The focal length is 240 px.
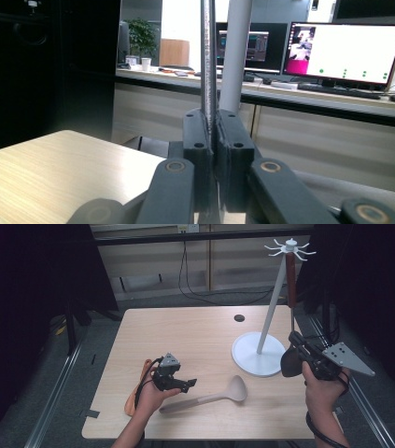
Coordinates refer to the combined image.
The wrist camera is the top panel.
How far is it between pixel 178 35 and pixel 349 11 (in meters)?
2.857

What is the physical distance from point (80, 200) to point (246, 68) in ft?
5.163

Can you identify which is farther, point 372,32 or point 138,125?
point 138,125

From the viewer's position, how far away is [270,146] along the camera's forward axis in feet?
5.030

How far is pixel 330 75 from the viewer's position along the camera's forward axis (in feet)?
5.085

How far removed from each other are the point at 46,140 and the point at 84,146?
0.397 feet

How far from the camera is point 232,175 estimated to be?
78 millimetres

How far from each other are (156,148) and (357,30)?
1722mm

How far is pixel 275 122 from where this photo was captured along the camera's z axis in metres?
1.489

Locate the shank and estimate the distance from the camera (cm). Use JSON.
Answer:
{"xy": [209, 54], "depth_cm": 10.5}

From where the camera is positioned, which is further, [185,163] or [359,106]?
[359,106]

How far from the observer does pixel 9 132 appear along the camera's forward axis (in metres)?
1.337

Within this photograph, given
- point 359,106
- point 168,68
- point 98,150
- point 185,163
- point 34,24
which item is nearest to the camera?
point 185,163

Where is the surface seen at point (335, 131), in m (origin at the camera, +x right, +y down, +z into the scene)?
(0.791, 0.113, 1.385)

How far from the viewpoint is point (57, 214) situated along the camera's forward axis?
1.254 feet

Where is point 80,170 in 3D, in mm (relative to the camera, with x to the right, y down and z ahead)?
(-265, 133, 522)

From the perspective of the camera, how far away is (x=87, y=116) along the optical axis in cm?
151.5

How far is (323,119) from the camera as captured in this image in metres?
1.393
